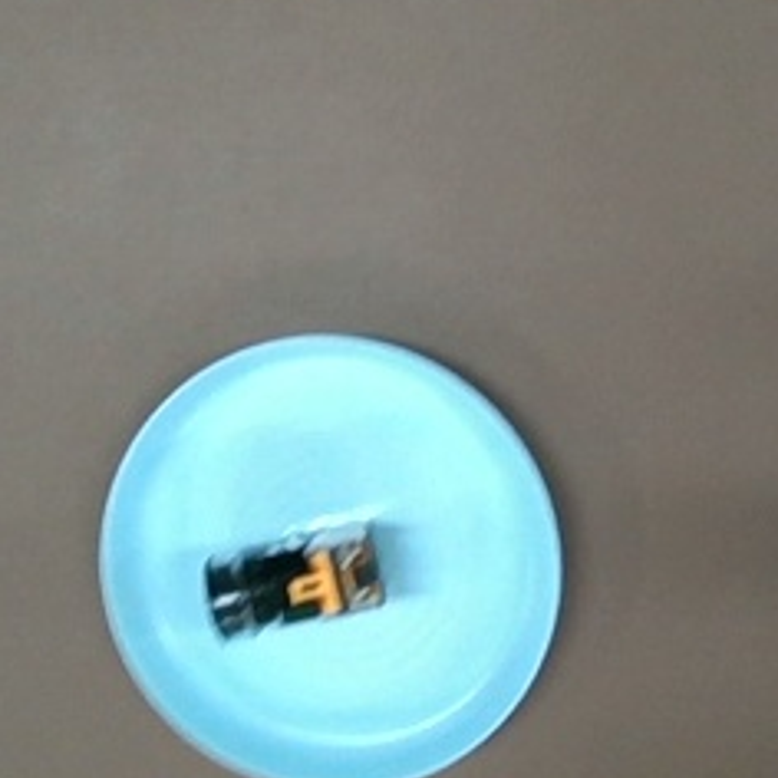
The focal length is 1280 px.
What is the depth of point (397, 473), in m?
0.511
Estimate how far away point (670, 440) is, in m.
0.504
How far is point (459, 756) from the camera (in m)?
0.508
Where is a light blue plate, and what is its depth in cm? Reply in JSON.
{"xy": [311, 430], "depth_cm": 51.3}
